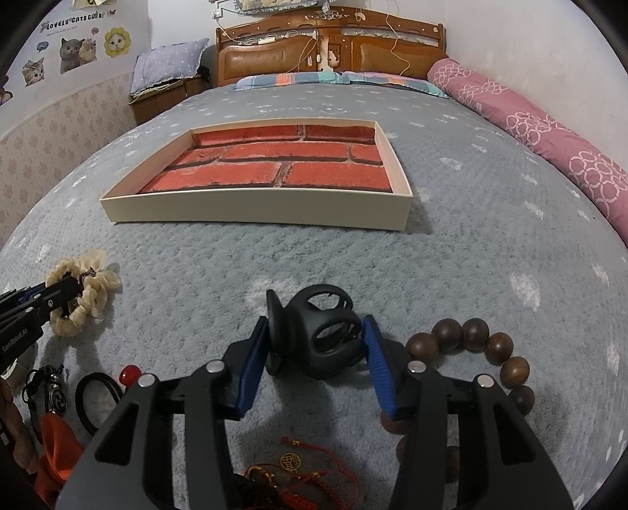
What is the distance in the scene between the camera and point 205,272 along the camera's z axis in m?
0.165

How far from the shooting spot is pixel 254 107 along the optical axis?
0.638 meters

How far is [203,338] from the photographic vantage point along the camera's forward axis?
12.9 cm

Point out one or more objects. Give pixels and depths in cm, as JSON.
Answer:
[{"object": "grey bedspread", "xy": [490, 243], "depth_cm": 17.8}, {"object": "wooden headboard", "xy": [329, 51], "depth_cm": 125.7}, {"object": "grey-blanketed bed", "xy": [471, 243], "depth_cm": 17.9}]

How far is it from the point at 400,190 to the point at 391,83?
1361 millimetres

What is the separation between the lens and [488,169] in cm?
29.6

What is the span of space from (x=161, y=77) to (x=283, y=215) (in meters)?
1.992

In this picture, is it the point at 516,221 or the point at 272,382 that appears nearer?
the point at 272,382

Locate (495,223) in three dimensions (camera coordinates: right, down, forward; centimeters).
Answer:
(18.7, -3.6, 19.9)

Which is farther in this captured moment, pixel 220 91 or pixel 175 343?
pixel 220 91

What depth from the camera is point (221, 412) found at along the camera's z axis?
59mm

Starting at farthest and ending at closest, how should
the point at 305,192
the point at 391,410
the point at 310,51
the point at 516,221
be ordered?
the point at 310,51, the point at 516,221, the point at 305,192, the point at 391,410

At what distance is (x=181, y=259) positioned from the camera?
0.575 ft

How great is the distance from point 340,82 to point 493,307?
4.638 ft

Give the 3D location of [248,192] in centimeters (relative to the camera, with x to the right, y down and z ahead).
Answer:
(-5.2, -5.1, 18.0)

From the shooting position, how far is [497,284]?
0.482 ft

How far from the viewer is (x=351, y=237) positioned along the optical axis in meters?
0.189

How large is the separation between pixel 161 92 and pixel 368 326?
207.2cm
